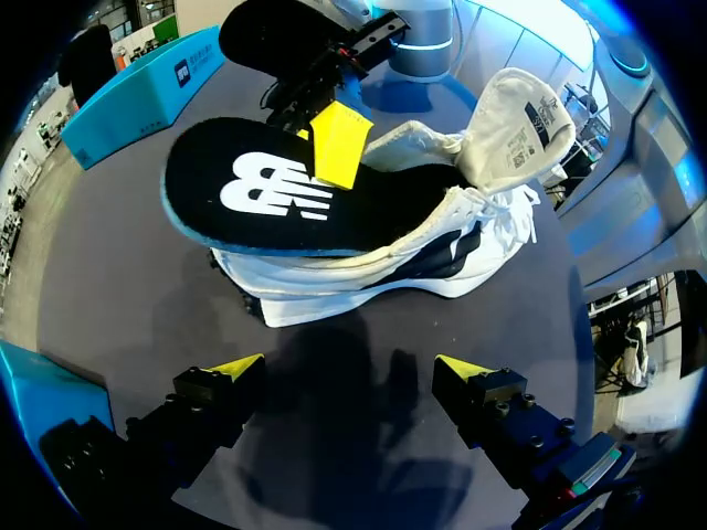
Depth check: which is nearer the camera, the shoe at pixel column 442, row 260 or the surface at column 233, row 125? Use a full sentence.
The shoe at pixel column 442, row 260 and the surface at column 233, row 125 differ in depth, and the closer of them is the surface at column 233, row 125.
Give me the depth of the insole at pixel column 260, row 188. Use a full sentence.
In camera coordinates, the insole at pixel column 260, row 188 has a depth of 7.9 cm.
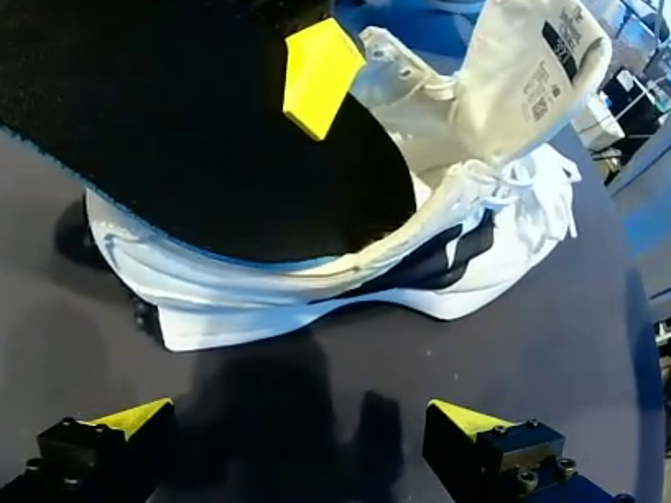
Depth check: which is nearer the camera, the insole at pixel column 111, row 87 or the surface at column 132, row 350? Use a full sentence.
The insole at pixel column 111, row 87 and the surface at column 132, row 350 differ in depth, and the closer of them is the insole at pixel column 111, row 87.
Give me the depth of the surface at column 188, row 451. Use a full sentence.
In camera coordinates, the surface at column 188, row 451 has a depth of 14.3 cm.
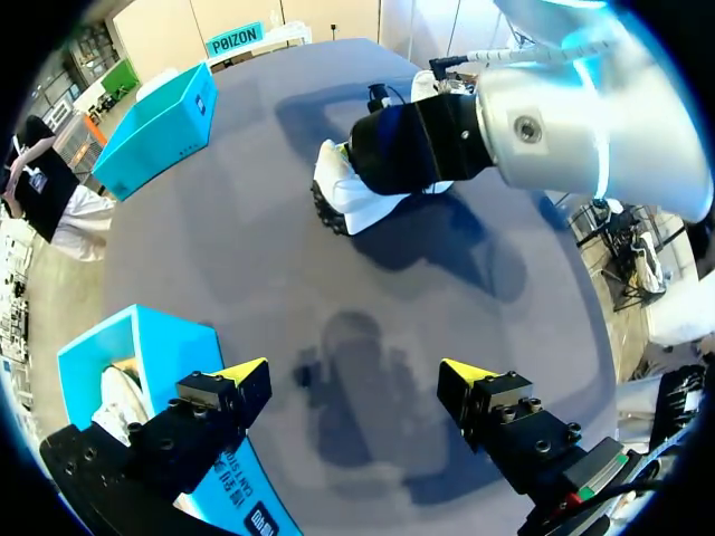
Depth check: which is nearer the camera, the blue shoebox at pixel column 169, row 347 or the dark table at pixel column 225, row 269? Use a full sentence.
The blue shoebox at pixel column 169, row 347 and the dark table at pixel column 225, row 269 differ in depth, and the closer of them is the blue shoebox.
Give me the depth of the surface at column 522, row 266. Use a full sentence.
In camera coordinates, the surface at column 522, row 266 has a depth of 30.0 cm.
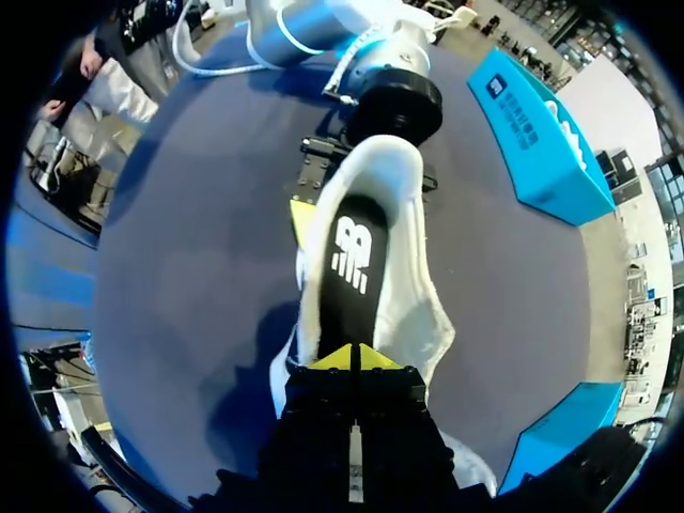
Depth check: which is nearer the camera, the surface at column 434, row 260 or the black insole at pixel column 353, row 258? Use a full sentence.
The surface at column 434, row 260 and the black insole at pixel column 353, row 258 differ in depth, and the closer of them is the black insole at pixel column 353, row 258.
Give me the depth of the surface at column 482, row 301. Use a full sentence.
In camera coordinates, the surface at column 482, row 301 has a depth of 24.4 cm.
